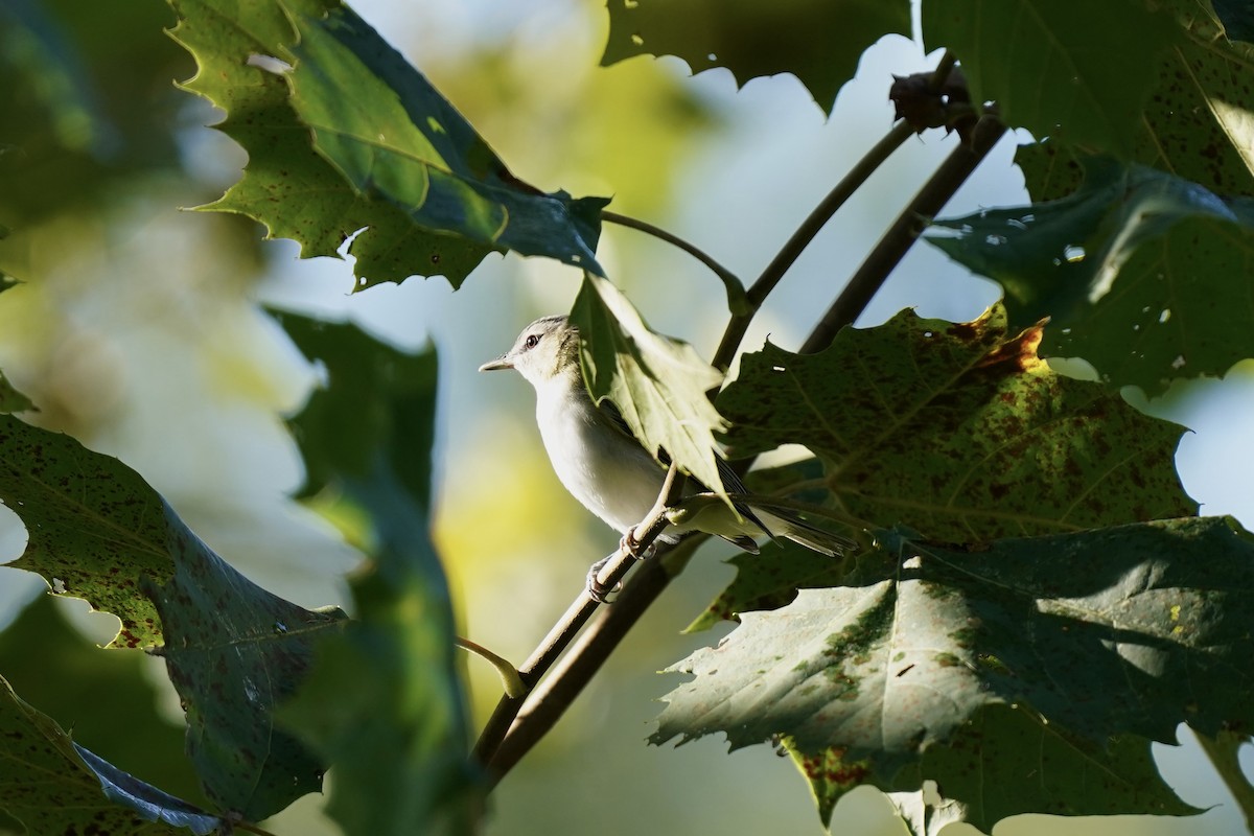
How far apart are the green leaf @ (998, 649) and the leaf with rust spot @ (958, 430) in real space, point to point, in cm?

Roughly 11.9 centimeters

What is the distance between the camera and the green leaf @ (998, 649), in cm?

Roughly 51.4 centimeters

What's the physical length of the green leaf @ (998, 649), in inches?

Roughly 6.3 inches

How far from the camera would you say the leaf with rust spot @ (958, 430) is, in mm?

Roughly 618 millimeters

